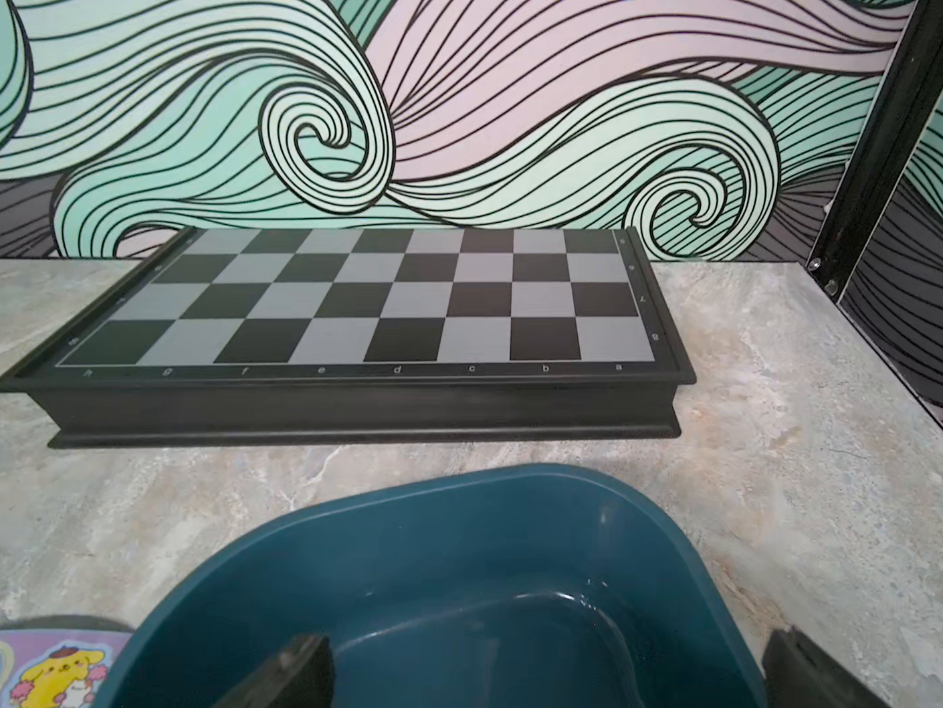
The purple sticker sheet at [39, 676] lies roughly 20.4 cm from the fingertips.
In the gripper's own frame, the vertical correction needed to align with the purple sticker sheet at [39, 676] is 7.3 cm down.
